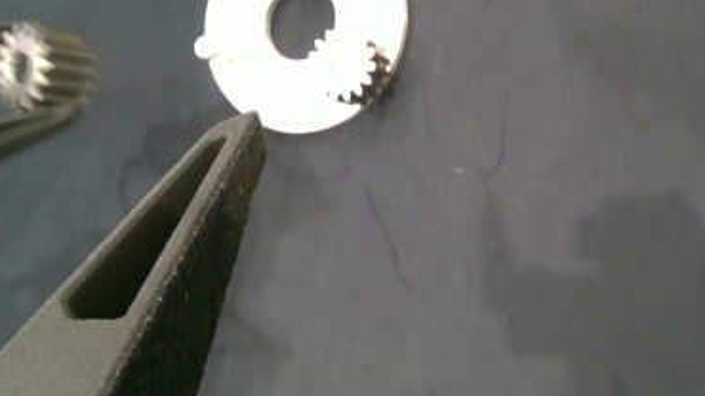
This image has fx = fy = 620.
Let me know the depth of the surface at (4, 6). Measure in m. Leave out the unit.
0.500

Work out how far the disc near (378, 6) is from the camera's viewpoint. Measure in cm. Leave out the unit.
36.7

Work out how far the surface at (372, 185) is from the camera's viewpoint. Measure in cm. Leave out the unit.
37.7

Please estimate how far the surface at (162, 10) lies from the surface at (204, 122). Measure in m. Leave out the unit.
0.086

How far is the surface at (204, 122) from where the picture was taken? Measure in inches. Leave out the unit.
16.8

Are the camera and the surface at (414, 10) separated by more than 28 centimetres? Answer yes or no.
yes

